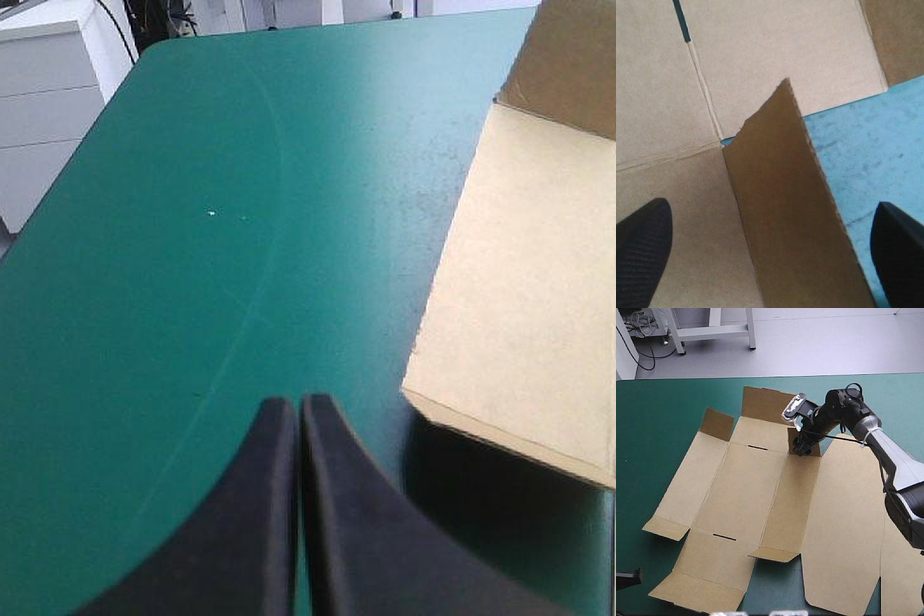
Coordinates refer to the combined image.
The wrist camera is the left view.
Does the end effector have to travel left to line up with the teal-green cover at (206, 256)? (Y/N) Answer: Y
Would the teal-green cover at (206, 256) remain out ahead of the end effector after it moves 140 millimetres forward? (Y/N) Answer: Y
